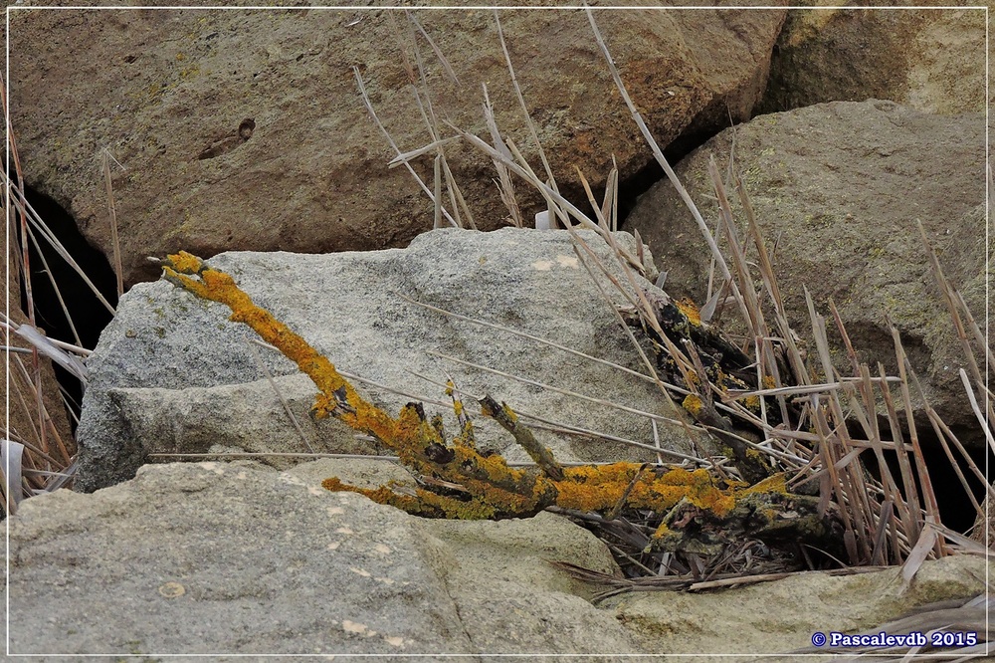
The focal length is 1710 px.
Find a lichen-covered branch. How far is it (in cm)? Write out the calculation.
Pixel: (492, 471)
Edges: (168, 277), (815, 526)
Span in the image = √((815 − 168)² + (526 − 277)²) = 693 px
Physical span ≈ 50.6 cm
Distance = focal length × physical span / span in the image = 1710 × 50.6 / 693 = 124.9 cm
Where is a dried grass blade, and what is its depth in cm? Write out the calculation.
Pixel: (660, 152)
Edges: (584, 9), (739, 296)
Span in the image = √((739 − 584)² + (296 − 9)²) = 326 px
Physical span ≈ 24.7 cm
Distance = focal length × physical span / span in the image = 1710 × 24.7 / 326 = 129.6 cm
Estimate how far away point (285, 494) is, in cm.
115.3
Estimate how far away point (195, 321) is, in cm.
146.6
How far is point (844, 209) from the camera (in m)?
1.68
